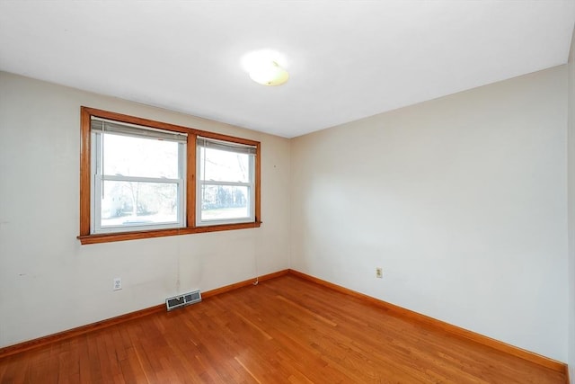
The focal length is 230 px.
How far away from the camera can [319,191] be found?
3.66m

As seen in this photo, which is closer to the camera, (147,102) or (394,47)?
(394,47)

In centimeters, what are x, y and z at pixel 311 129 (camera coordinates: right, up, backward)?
(37, 96, -365)

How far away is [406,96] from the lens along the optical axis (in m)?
2.43

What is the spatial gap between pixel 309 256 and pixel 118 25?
3.41m

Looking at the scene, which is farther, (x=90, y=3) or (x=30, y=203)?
(x=30, y=203)

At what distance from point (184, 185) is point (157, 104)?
3.19 feet

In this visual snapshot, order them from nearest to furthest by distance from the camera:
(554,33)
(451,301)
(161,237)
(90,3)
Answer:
(90,3) < (554,33) < (451,301) < (161,237)

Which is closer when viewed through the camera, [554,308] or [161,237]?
[554,308]

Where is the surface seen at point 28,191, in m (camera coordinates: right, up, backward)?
(-2.26, 0.01, -2.05)

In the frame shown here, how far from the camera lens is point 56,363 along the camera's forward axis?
1846 millimetres

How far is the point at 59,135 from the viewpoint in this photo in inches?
86.0

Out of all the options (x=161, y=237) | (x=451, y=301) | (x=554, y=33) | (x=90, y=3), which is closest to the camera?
(x=90, y=3)

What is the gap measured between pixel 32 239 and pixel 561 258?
4.37 meters

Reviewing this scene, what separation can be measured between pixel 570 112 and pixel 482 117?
610 mm

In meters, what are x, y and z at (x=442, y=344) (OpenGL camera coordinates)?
(1.40, -1.38, -2.12)

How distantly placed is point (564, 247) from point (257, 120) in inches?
127

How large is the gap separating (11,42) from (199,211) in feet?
6.90

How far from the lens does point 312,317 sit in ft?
8.51

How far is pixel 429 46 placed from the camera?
1606mm

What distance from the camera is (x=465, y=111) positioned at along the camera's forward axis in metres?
2.26

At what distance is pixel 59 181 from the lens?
2.18 meters

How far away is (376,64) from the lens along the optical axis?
1.83 metres
